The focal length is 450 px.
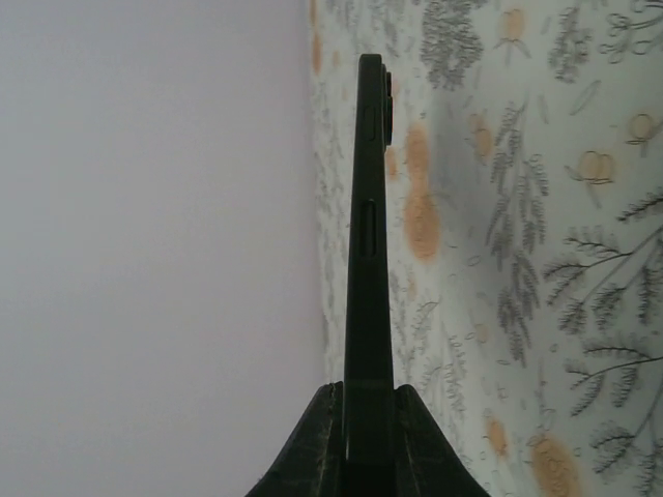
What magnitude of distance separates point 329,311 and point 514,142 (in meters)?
0.359

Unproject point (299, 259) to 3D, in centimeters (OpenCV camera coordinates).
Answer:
(-3.6, 1.3, 53.4)

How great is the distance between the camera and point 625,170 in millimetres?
126

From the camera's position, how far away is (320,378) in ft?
1.893

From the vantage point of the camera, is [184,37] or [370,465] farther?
[184,37]

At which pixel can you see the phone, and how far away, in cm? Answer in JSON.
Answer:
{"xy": [370, 238], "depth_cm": 10.3}

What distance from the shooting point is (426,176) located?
249mm

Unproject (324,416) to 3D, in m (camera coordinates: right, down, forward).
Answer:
(-0.001, 0.028, 0.076)

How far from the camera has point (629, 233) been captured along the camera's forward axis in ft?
0.417

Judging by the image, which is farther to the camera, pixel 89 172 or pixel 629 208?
pixel 89 172

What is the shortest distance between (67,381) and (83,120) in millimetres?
271

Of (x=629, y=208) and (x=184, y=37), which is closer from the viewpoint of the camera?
(x=629, y=208)

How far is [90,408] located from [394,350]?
369 millimetres

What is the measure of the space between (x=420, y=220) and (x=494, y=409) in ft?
0.364

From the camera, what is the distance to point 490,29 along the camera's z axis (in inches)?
7.07

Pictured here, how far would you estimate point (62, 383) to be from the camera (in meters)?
0.488

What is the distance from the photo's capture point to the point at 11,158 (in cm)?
43.1

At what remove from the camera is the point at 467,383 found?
0.227 metres
